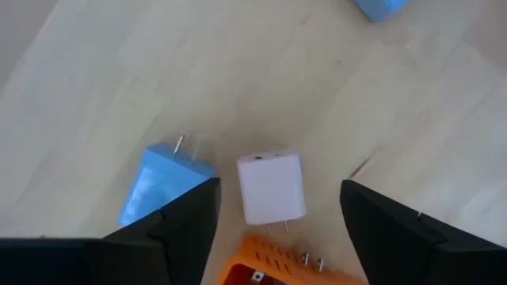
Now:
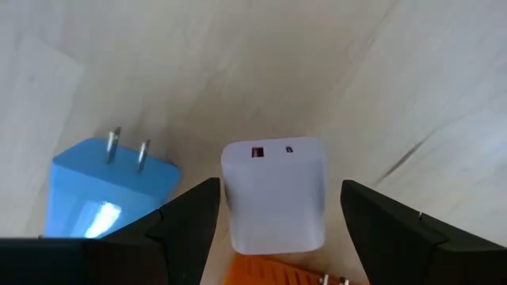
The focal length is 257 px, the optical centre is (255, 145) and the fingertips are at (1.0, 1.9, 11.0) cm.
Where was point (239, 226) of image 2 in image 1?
[248, 207]
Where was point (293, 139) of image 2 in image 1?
[281, 150]
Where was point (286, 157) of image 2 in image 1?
[275, 160]
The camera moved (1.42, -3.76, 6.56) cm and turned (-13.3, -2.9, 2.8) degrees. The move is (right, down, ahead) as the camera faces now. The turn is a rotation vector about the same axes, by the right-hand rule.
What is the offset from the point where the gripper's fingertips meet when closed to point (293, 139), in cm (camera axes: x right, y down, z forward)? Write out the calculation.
In image 1: (281, 150)
Lens distortion: small
With the camera's turn undone = (281, 150) rotated by (13.3, 2.9, -2.8) degrees = (294, 88)
Disparity in y = 88 - 139 = -51 px
Pixels from centre = 88 - 145 = -57 px
Depth = (focal length × move down - pixels from centre × move ahead) / disparity = (257 × (-3.76) - (-57) × 6.56) / (-51) = (-966.32 - (-373.92)) / (-51) = -592.4 / (-51) = 11.6 cm
Right of the camera = (x - centre x) × depth / focal length = (293 - 255) × 11.6 / 257 = 1.7 cm
Down from the camera = (y - centre y) × depth / focal length = (139 - 145) × 11.6 / 257 = -0.3 cm
Offset = (right, down, depth) - fingertips = (1.7, -0.3, 11.6) - (1.0, 1.9, 11.0) = (0.7, -2.2, 0.6) cm
Would closing now pinch that exact spot? no
